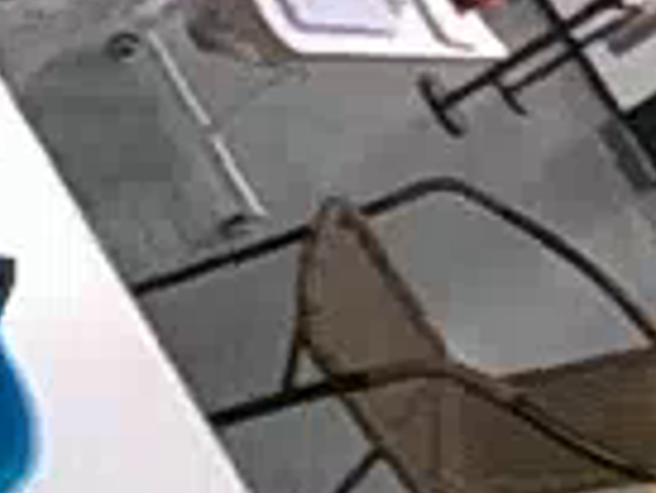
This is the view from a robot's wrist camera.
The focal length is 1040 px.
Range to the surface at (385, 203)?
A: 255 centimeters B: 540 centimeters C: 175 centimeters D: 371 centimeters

C

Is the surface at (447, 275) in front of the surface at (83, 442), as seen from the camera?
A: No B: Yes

A

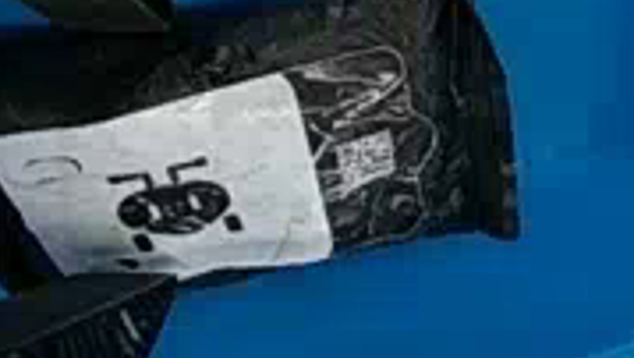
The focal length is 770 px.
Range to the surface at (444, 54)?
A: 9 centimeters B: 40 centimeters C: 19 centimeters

C

